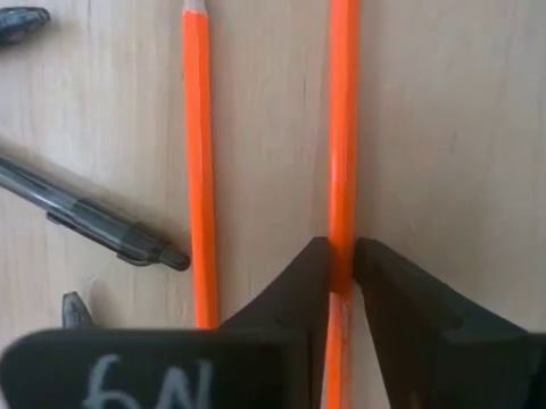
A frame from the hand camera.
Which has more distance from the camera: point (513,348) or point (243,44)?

point (243,44)

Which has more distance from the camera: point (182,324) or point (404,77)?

point (182,324)

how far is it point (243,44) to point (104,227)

54 millimeters

